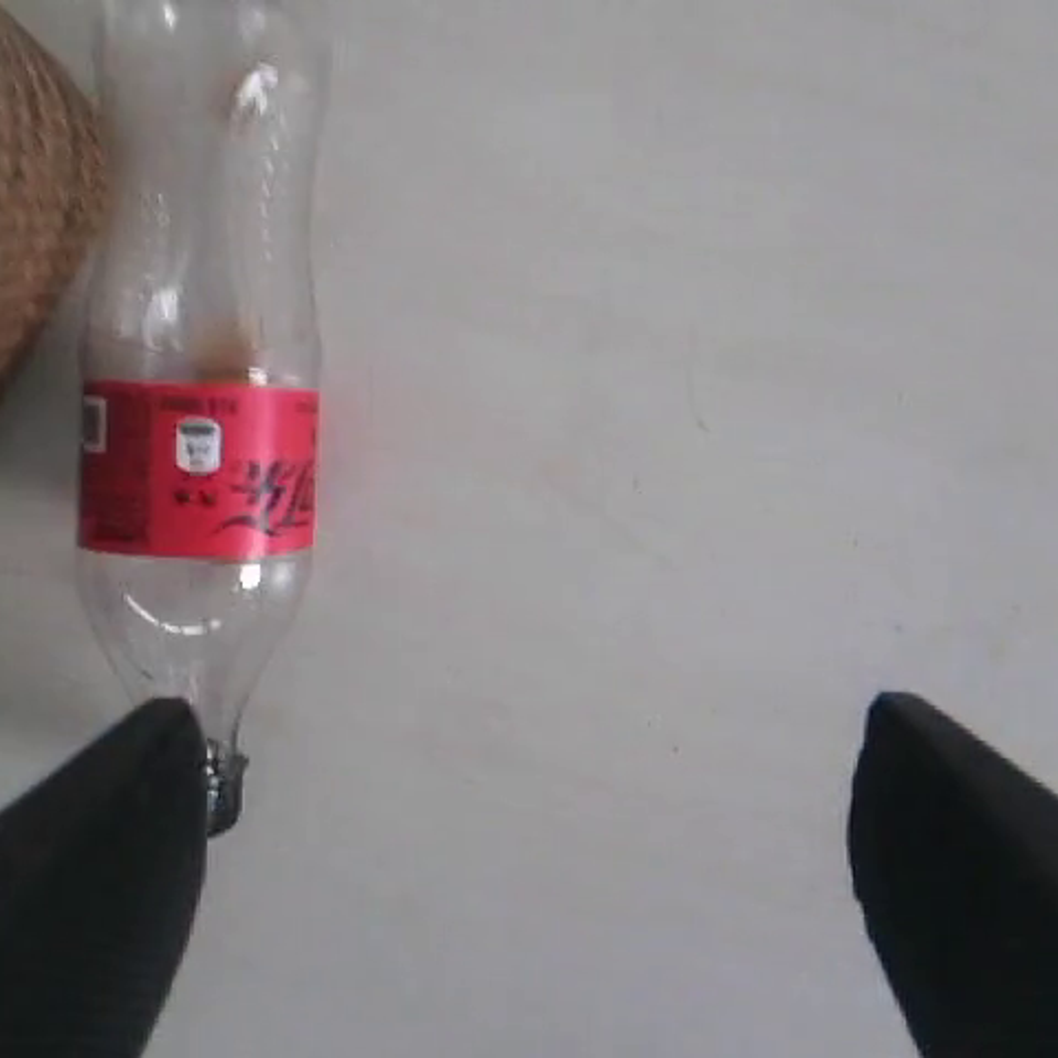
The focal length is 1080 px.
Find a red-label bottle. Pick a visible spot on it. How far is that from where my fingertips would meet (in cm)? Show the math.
Where the fingertips would meet: at (534, 774), depth ≈ 12.0 cm
Red-label bottle: at (201, 452), depth ≈ 27.5 cm
Forward = object depth - fingertip depth = 27.5 - 12.0 = 15.5 cm
Right of the fingertips ≈ -8.5 cm
Down from the fingertips ≈ -4.0 cm
Straight-line distance = √(forward² + right² + down²) = √(15.5² + (-8.5)² + (-4.0)²) = 18.1 cm
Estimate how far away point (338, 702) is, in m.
0.34
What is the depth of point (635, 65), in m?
0.33
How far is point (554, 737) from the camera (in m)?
0.34
